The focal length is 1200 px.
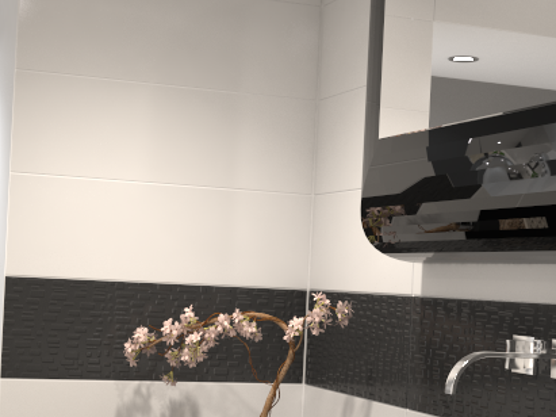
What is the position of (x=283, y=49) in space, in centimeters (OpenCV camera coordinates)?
(1, -46, 355)

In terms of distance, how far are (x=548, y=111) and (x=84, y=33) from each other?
1666mm

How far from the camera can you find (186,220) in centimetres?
342

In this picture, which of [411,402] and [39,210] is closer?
[411,402]

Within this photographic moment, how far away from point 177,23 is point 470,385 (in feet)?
4.55

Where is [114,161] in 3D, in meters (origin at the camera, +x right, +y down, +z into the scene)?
(-0.46, -0.13, 3.35)

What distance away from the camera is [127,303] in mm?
3344

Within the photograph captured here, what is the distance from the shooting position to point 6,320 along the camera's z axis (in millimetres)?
3215

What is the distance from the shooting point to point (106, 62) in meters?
3.35

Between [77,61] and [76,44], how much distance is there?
1.9 inches

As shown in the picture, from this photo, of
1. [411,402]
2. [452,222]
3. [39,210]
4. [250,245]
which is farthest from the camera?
[250,245]

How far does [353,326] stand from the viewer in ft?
10.7

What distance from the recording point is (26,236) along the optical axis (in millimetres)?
3245

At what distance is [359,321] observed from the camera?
3.22 m

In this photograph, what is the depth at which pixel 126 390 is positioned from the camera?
333cm

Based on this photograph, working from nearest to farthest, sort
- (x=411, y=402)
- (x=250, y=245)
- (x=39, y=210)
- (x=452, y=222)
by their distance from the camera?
1. (x=452, y=222)
2. (x=411, y=402)
3. (x=39, y=210)
4. (x=250, y=245)

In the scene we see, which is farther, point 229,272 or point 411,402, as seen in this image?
point 229,272

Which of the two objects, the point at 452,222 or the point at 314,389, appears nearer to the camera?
the point at 452,222

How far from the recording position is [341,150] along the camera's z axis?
3404 millimetres

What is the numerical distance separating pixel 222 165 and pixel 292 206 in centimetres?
25

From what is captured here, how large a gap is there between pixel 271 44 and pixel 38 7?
2.25 ft

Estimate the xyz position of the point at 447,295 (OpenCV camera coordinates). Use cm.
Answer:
(39, 20, 280)

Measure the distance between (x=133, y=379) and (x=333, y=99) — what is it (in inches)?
38.7
